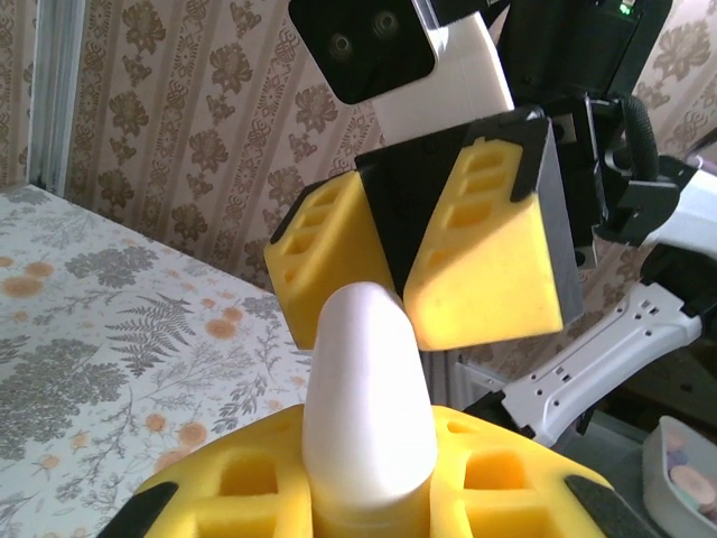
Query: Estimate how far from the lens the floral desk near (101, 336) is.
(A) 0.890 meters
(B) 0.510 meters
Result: (B)
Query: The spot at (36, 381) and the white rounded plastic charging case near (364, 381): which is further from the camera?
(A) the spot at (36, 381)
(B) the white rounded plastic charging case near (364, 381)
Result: (A)
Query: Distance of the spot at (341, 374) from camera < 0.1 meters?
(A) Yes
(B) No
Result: (A)
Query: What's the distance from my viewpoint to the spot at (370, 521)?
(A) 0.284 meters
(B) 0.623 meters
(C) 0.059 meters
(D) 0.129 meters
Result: (C)
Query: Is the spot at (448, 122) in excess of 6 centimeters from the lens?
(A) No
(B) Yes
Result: (B)
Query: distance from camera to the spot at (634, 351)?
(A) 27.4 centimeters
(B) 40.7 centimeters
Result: (B)
